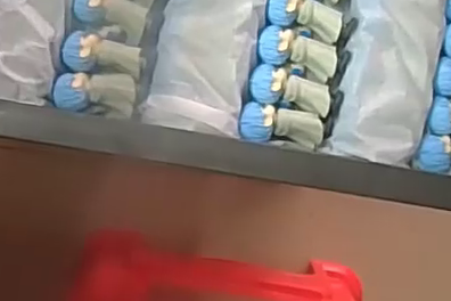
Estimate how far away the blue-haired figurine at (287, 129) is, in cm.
46.8
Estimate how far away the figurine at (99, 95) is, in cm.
46.2
